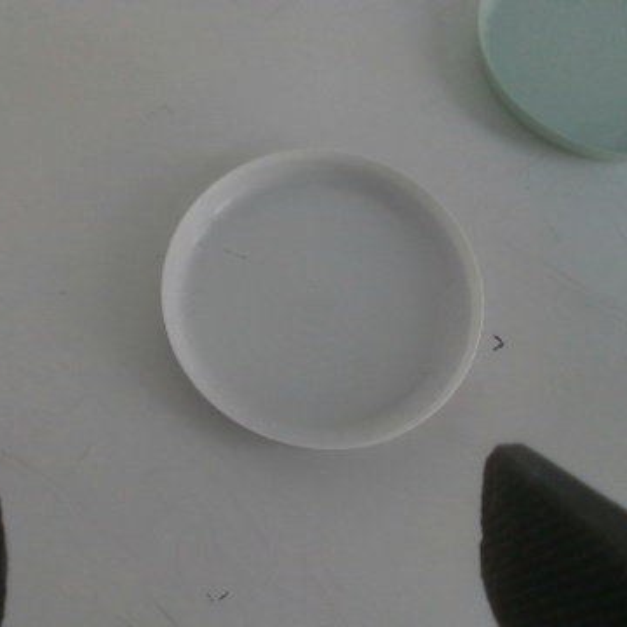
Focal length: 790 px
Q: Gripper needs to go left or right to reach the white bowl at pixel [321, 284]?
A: right
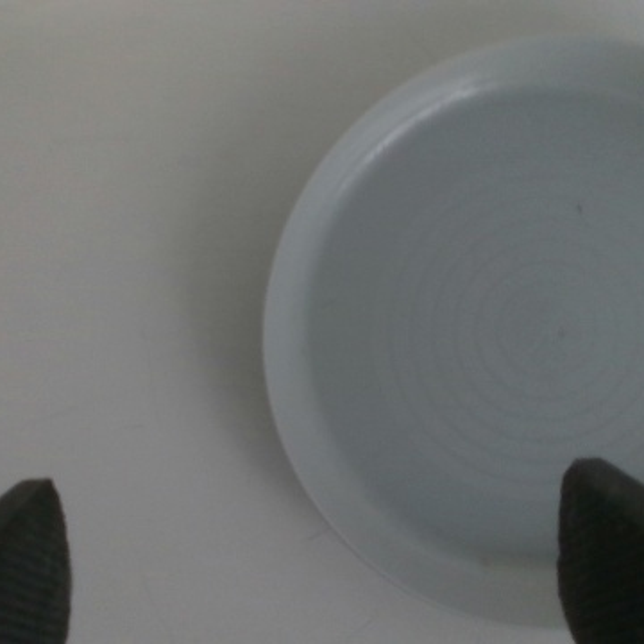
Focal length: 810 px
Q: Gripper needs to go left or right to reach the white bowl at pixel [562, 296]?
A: right
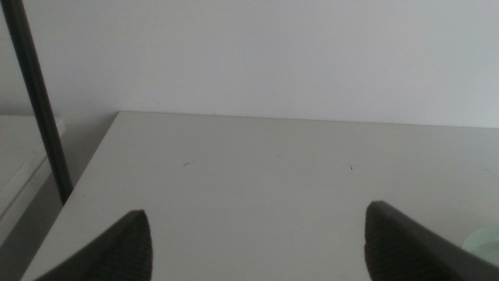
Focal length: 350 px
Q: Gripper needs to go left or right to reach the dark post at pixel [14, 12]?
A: left
